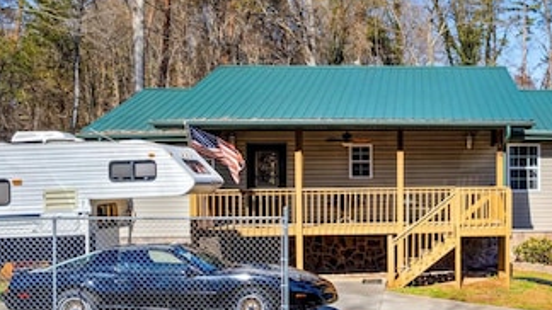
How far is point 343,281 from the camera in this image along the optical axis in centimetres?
1242

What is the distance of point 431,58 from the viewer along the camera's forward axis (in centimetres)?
3026

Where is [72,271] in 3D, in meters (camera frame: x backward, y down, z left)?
(-8.30, 1.65, 2.81)

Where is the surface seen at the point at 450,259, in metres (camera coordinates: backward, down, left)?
(-14.15, 2.77, -4.63)

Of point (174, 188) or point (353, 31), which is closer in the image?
point (174, 188)

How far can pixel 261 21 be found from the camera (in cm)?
2972

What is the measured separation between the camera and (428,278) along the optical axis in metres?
13.0

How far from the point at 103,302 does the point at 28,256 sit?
10.5ft

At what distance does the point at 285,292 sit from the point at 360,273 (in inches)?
265

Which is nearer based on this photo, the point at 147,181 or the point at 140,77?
the point at 147,181

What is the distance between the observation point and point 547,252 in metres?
13.7

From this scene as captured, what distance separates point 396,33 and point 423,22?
1692mm

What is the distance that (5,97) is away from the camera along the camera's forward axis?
33.0 meters

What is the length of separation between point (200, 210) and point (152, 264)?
456cm

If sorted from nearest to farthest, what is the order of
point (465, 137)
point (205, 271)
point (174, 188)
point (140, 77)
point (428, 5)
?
1. point (205, 271)
2. point (174, 188)
3. point (465, 137)
4. point (140, 77)
5. point (428, 5)

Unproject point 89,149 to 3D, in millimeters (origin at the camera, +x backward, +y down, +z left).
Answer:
(-11255, -96, 3461)

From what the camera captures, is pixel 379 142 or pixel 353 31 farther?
pixel 353 31

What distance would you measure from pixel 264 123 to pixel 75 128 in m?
21.5

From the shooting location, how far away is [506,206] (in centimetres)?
1133

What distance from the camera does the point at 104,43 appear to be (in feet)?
98.0

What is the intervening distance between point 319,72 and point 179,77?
18763 millimetres

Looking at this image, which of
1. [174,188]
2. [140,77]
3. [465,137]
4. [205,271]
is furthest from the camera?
[140,77]

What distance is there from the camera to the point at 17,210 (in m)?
11.2
